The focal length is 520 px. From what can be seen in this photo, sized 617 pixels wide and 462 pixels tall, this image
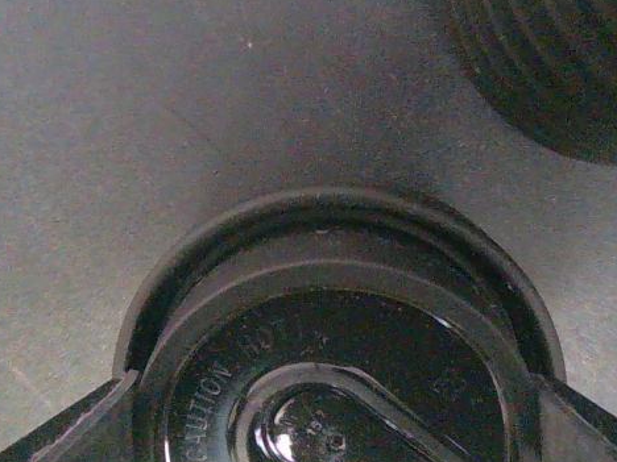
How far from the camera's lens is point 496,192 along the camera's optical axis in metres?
0.123

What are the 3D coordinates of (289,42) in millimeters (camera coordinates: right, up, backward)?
(-5, 45, -122)

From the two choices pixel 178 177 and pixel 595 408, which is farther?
pixel 178 177

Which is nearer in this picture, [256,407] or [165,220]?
[256,407]

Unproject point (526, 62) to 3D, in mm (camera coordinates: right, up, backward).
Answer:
(37, 28, -86)

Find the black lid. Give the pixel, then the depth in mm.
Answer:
(336, 423), 87 mm

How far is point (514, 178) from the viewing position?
12.2 centimetres

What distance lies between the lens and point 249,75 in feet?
0.406

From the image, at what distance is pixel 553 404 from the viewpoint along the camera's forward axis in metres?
0.084

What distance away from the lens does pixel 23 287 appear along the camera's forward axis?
0.138 m

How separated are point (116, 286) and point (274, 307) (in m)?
0.067

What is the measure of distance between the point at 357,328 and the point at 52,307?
0.093m

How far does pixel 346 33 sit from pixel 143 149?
0.187 feet

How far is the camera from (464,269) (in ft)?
0.310

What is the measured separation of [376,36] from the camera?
0.120 metres

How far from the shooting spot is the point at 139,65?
0.126 m

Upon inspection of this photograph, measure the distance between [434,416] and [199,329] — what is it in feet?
0.136
